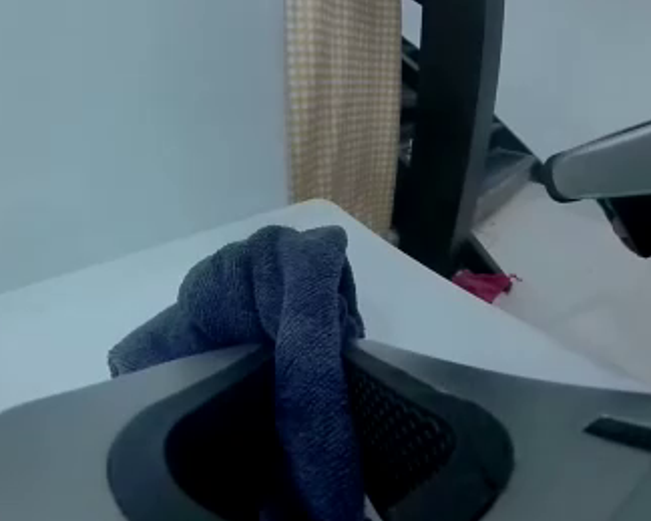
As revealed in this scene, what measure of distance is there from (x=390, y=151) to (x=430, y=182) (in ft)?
0.442

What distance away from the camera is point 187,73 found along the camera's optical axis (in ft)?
0.542

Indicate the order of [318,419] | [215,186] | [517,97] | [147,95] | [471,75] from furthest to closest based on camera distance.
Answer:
[517,97], [471,75], [215,186], [147,95], [318,419]

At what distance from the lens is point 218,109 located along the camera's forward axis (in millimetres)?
190

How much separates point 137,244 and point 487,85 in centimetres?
65.8

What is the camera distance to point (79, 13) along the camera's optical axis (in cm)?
10.5

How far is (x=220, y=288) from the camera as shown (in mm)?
117

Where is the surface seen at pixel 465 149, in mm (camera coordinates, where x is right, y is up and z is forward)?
(311, 230, 601)

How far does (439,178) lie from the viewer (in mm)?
688

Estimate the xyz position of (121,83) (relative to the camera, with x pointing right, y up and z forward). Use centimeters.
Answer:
(-12.8, 10.3, 14.2)

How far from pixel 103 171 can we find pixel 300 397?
0.173 m

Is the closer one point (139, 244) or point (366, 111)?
point (139, 244)

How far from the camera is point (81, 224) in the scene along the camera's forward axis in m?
0.162

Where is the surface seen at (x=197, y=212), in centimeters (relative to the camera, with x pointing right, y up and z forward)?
(-9.5, 3.3, 21.2)

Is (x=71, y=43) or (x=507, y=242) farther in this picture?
(x=507, y=242)

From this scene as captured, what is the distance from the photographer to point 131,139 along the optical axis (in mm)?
161

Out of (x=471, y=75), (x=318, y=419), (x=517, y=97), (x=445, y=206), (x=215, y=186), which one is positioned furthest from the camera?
(x=517, y=97)

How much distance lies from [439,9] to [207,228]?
0.610 m

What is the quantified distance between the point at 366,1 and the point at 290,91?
0.298m

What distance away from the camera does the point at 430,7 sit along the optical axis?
45.5cm

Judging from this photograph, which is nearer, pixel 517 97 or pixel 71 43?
pixel 71 43

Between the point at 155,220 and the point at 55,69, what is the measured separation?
0.118 meters

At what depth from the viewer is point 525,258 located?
86.8cm
